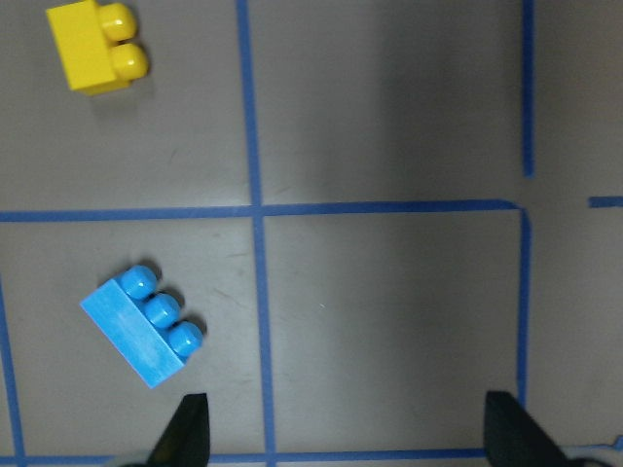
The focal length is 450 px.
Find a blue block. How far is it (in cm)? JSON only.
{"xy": [137, 318], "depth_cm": 37.0}
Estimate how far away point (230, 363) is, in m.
0.384
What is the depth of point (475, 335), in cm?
38.7
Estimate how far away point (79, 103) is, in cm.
35.4
